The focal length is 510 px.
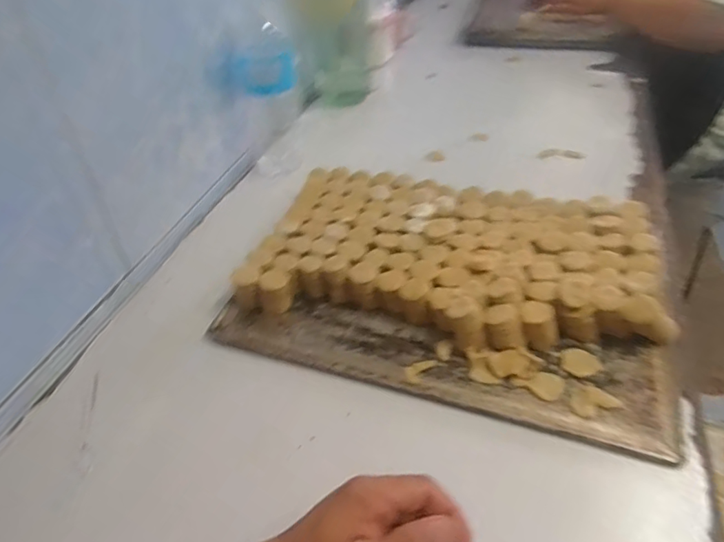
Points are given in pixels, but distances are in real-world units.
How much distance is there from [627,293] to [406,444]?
263 millimetres

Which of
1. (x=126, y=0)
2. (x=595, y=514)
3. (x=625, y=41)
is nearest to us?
(x=595, y=514)

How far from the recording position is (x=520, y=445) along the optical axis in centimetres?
44.2

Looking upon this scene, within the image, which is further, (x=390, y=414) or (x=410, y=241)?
(x=410, y=241)

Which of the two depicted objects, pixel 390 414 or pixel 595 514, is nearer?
pixel 595 514

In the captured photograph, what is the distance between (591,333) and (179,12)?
0.600 m

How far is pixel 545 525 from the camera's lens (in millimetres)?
398

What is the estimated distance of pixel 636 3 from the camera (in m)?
1.055

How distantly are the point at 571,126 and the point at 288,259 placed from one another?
561 mm

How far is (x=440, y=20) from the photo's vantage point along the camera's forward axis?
1.355m

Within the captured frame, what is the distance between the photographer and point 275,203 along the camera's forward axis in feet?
2.479

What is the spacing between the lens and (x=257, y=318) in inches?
22.13

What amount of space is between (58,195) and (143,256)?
0.502ft

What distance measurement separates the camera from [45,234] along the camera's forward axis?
1.548ft

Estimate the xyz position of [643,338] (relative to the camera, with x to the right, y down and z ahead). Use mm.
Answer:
(268, 64, 502)

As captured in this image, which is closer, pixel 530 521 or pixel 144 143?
pixel 530 521

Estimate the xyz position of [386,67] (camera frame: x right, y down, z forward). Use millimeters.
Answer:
(52, -439, 1097)

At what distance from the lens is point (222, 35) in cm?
69.5

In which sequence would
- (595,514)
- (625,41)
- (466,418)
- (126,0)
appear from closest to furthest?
1. (595,514)
2. (466,418)
3. (126,0)
4. (625,41)

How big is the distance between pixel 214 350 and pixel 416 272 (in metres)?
0.235

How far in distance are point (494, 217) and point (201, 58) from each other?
435mm

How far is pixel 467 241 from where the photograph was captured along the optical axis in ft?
1.951

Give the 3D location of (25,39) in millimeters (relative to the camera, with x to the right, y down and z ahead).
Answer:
(-288, -198, 414)
